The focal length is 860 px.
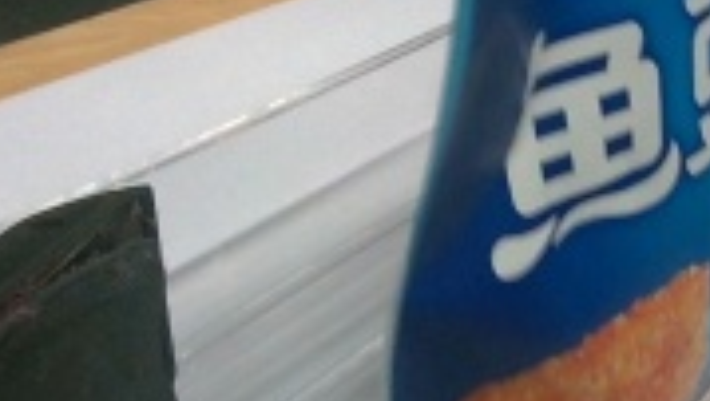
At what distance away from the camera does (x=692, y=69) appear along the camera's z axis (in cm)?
14.7

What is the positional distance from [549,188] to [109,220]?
0.080 meters

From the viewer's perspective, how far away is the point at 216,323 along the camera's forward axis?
0.306 meters

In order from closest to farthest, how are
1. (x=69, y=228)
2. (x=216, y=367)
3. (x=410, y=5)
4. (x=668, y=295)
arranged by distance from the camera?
1. (x=69, y=228)
2. (x=668, y=295)
3. (x=216, y=367)
4. (x=410, y=5)

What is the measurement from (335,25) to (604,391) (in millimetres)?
337

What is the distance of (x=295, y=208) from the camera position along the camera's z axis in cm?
34.2

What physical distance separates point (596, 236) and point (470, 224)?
0.031 meters

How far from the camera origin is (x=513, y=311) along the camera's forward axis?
0.140 m

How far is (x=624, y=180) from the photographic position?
0.146 meters

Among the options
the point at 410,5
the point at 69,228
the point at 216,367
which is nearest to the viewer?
the point at 69,228

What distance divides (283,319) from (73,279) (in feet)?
0.777

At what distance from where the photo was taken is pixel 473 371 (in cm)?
14.2

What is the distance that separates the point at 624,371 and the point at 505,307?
0.138ft

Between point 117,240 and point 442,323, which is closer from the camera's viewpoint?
point 117,240

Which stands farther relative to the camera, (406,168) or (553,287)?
(406,168)

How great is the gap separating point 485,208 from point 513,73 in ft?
0.069

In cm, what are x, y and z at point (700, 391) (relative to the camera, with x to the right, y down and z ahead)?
(8.2, 4.6, 19.5)

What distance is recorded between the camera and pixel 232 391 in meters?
0.285

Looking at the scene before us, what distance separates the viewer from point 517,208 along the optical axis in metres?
0.134

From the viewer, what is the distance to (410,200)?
35.6cm

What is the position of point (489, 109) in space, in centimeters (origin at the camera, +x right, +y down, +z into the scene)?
(1.9, -1.3, 11.9)

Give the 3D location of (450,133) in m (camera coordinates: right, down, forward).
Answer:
(0.013, -0.009, 0.113)

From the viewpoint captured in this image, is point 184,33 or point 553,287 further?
point 184,33
